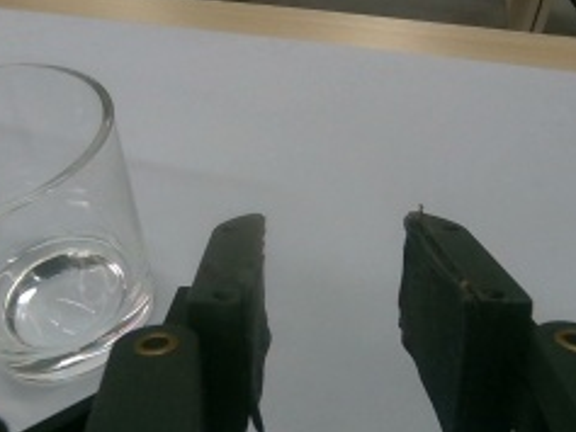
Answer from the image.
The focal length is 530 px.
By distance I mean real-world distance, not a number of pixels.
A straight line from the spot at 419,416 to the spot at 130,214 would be 11.5 centimeters long.
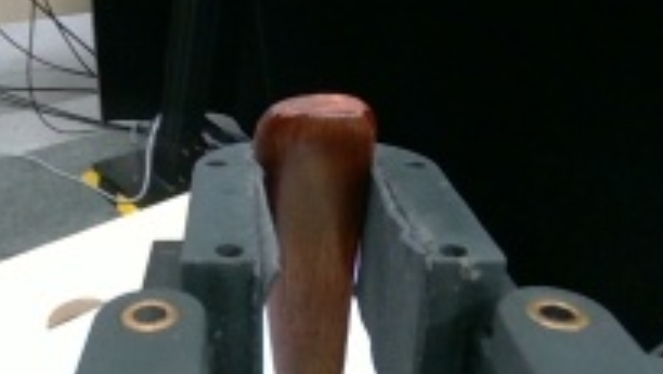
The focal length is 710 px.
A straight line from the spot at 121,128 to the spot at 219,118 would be 40.0 centimeters long.
